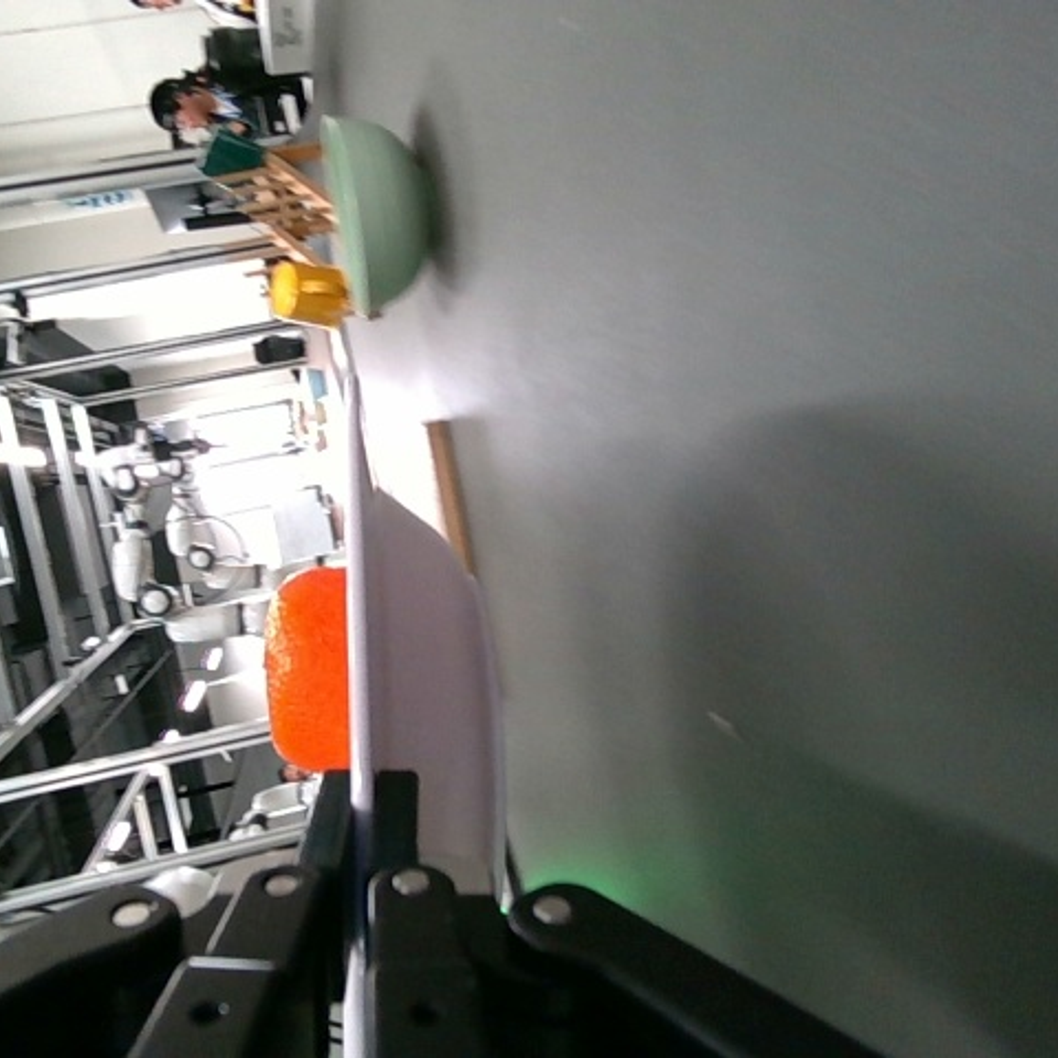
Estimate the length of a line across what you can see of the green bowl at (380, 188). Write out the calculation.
True size: about 11.2 cm
Opposite edges: (367, 123), (400, 294)
Size in pixels = sqrt((400 - 367)^2 + (294 - 123)^2) = 174 px
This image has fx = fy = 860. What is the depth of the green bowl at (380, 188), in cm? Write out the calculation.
Distance from the camera = focal length * true size / size in pixels = 860 * 11.2 / 174 = 55.4 cm
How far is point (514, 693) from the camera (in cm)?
62.0
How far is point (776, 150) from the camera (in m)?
0.190
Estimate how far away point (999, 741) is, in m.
0.159
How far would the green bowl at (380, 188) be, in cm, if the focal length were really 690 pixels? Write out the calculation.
Distance from the camera = focal length * true size / size in pixels = 690 * 11.2 / 174 = 44.4 cm
